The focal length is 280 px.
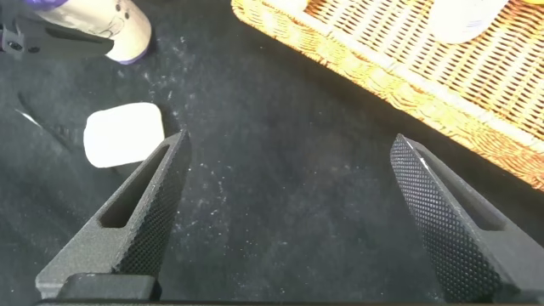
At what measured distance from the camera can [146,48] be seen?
0.317 metres

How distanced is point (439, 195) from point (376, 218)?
0.632 ft

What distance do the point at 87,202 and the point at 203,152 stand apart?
14.7 cm

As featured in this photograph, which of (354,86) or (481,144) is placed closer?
(481,144)

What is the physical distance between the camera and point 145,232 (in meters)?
0.082

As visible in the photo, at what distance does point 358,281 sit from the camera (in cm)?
26.3

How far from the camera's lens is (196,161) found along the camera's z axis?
0.982 ft

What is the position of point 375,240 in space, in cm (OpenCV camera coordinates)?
(10.1, 8.2, 26.4)

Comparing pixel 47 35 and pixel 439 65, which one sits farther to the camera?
pixel 439 65

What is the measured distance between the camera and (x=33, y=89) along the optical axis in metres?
0.337

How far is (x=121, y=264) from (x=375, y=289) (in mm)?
256

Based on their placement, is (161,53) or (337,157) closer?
(337,157)

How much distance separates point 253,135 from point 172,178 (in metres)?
0.191

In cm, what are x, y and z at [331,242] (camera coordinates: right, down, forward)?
(6.0, 8.5, 27.0)

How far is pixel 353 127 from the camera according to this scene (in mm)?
277

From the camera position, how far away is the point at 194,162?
0.984 ft

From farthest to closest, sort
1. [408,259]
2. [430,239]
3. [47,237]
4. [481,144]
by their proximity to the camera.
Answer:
[47,237], [408,259], [481,144], [430,239]

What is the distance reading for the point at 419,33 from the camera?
27.3cm

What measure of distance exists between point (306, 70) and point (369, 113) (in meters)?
0.079

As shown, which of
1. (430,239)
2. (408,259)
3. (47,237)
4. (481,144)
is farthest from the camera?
(47,237)

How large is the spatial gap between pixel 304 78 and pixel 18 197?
0.362 m

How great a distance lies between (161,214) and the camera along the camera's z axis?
3.68 inches

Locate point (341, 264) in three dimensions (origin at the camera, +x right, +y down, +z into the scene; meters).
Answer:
(0.069, 0.106, 0.267)
